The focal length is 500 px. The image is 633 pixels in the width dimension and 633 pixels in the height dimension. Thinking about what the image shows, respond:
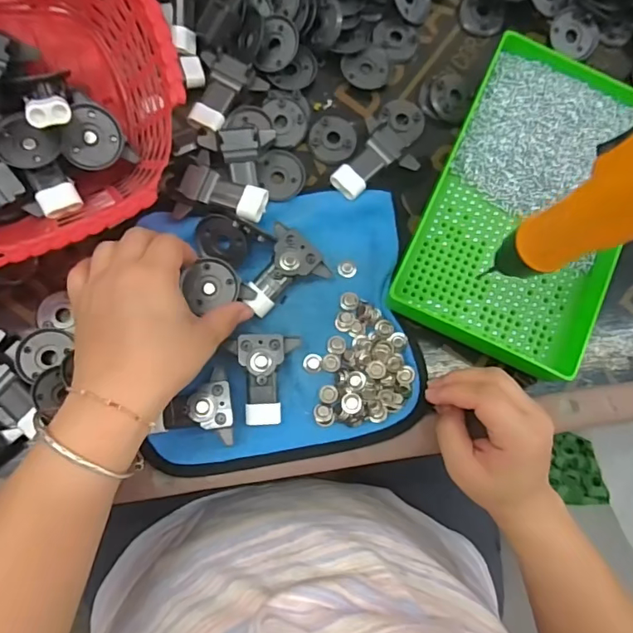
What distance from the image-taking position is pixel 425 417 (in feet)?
1.211

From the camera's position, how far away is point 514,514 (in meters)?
0.326

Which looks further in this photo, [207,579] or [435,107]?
[435,107]

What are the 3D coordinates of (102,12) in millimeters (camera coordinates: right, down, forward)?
(-147, -208, 354)

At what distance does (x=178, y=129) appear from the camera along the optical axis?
0.394m

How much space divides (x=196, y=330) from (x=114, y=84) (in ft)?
0.685

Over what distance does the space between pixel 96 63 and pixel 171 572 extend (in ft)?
1.233

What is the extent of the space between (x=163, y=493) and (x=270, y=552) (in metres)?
0.087

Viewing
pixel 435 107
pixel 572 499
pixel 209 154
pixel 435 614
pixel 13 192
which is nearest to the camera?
pixel 435 614

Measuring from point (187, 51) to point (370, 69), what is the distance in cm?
15.0

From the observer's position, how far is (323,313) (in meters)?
0.388

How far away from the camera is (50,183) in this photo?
1.118ft

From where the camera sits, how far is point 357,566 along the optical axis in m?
0.323

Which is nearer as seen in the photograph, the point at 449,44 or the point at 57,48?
the point at 57,48

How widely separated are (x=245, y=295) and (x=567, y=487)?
0.950 metres

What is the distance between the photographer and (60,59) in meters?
0.363

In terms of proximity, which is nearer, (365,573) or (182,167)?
(365,573)

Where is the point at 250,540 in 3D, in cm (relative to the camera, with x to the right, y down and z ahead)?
(-4.8, 16.3, 35.1)

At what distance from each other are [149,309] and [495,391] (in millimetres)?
217

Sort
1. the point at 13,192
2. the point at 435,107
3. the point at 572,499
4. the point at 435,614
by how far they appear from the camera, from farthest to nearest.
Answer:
the point at 572,499
the point at 435,107
the point at 13,192
the point at 435,614

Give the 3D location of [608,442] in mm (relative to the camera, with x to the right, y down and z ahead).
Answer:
(398, 173, 672)

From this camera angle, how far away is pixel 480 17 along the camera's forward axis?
1.497ft

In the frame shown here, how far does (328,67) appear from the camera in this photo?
0.437 metres
